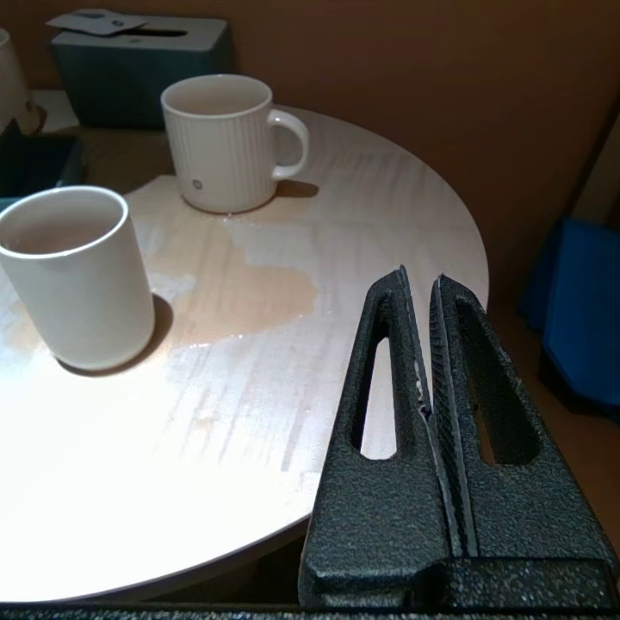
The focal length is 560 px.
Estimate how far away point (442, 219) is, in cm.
51.5
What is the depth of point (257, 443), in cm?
32.7
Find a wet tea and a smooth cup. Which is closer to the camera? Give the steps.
Wet tea: at (252, 300), depth ≈ 42.1 cm
Smooth cup: at (76, 276), depth ≈ 30.4 cm
Depths: 30.4 < 42.1
Closer: smooth cup
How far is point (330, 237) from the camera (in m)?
0.488
